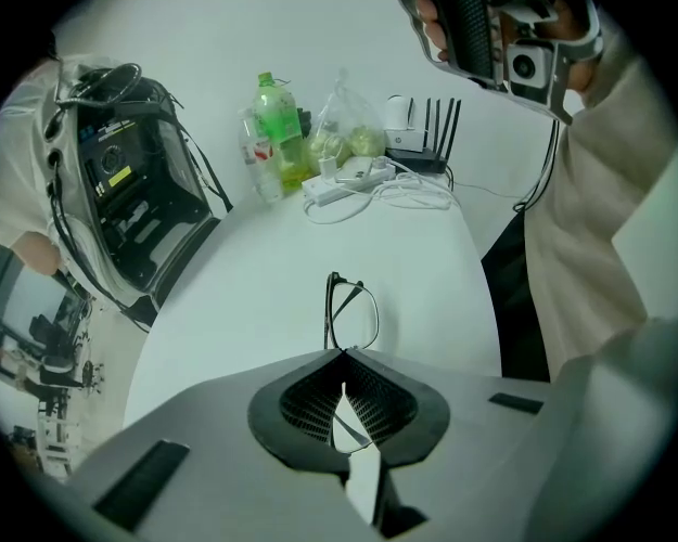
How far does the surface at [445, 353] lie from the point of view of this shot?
Roughly 6.7 inches
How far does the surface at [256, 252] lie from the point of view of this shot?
Roughly 11.8 inches
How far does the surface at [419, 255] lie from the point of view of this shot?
Roughly 10.1 inches
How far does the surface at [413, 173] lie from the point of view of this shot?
Roughly 16.0 inches
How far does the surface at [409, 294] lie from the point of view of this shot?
Roughly 8.7 inches
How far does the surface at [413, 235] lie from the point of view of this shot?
Roughly 11.1 inches
